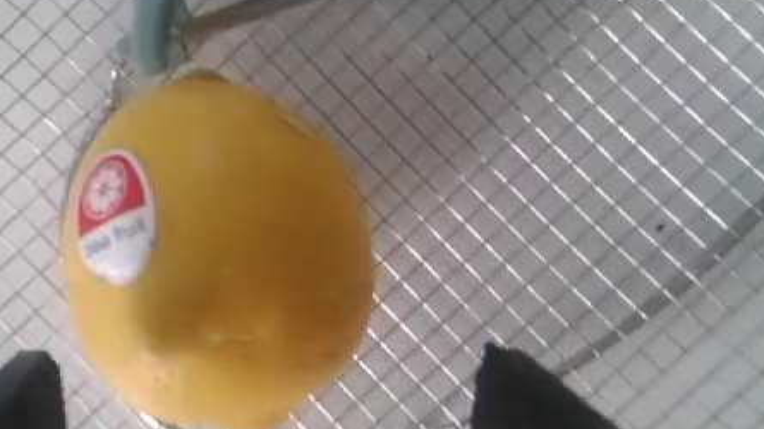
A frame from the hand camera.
Operator: Does the yellow lemon lie within pixel columns 0 to width / 2?
Robot: yes
Operator: Which side of the yellow lemon would you tap to send it toward the middle of the picture, left or right?
Robot: left
